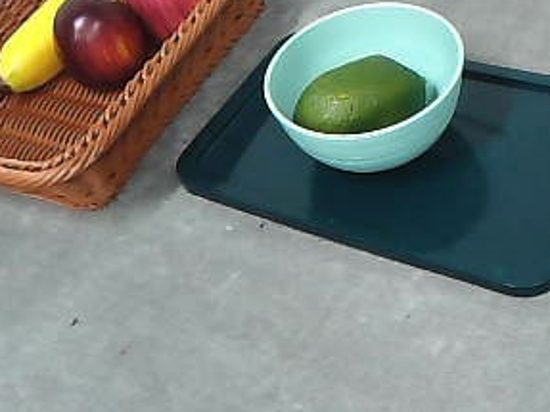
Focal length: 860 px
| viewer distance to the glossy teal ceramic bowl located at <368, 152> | 49.0 centimetres. |
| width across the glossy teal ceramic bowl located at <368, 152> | 11.7 centimetres. |
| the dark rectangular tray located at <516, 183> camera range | 50.3 centimetres. |
